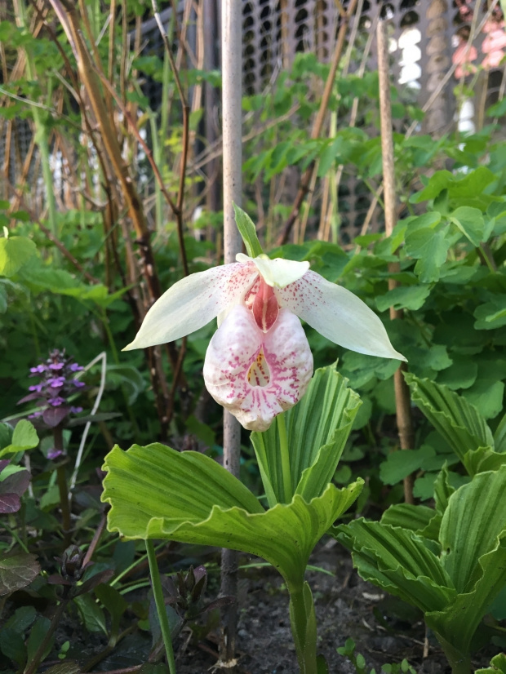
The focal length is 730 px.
Tell me the distance from the viewpoint to the spotted white petal at (x=193, y=303).
A) 16.3cm
B) 28.8cm
B) 28.8cm
Which has the lower depth value, pixel (x=234, y=361) or the bamboo stake at (x=389, y=226)?
A) pixel (x=234, y=361)
B) the bamboo stake at (x=389, y=226)
A) pixel (x=234, y=361)
Checking: how far is the spotted white petal at (x=193, y=303) from the bamboo stake at (x=389, y=226)?
A) 18.6cm
B) 38.5cm
C) 26.8cm
A) 18.6cm
